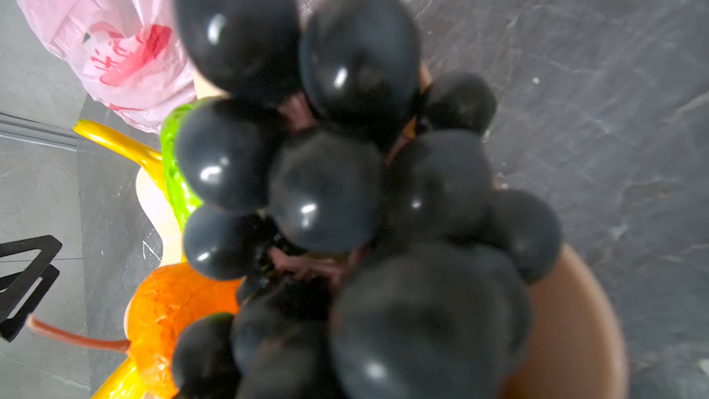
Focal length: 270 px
The planar move that aligns the end effector with the plastic bag at (112, 48) is 13.3 cm to the left and 10.7 cm up.
The plastic bag at (112, 48) lies ahead of the gripper tips, along the gripper axis, by 11.9 cm.
